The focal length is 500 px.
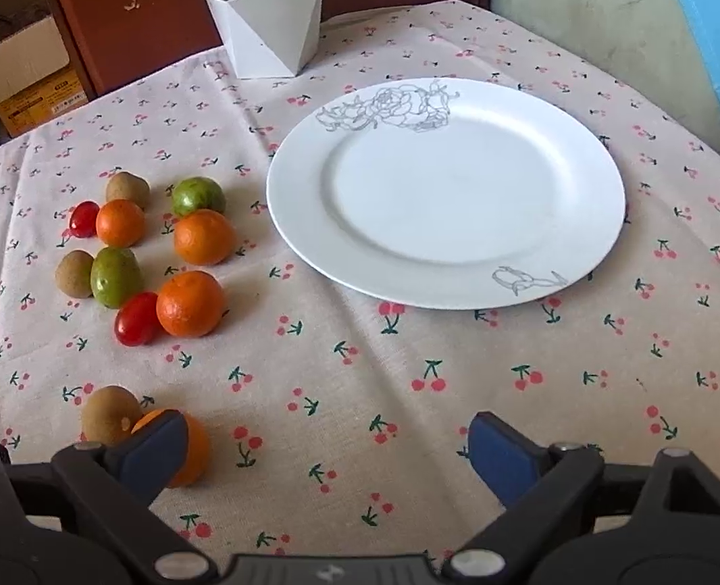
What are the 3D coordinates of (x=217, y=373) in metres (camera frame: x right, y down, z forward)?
(-0.065, 0.037, 0.222)

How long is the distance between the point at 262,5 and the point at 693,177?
0.34 m

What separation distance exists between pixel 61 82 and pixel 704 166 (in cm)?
67.5

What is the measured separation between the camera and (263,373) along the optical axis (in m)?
0.22

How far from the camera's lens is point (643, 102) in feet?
1.09

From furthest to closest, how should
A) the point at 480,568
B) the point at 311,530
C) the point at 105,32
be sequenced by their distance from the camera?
the point at 105,32
the point at 311,530
the point at 480,568

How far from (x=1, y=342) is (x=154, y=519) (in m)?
0.25

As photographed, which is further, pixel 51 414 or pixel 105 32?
pixel 105 32

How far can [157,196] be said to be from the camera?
308 mm

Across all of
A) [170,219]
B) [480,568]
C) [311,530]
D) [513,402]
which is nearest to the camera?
[480,568]

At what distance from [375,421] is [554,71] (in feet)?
1.08

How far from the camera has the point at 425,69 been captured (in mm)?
389

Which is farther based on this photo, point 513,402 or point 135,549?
point 513,402

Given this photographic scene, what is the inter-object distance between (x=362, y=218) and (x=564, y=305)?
0.12 metres

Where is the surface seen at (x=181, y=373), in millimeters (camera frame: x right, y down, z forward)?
(-83, 38, 222)

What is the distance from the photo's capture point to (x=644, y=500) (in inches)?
2.65

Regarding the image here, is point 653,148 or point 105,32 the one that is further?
point 105,32

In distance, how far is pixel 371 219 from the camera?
0.27 meters

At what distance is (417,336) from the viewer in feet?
0.74

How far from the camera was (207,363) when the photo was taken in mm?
225

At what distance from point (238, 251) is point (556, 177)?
0.19m

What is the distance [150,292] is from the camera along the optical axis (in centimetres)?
23.7

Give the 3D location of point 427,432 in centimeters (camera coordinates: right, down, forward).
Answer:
(2.8, 5.7, 19.8)
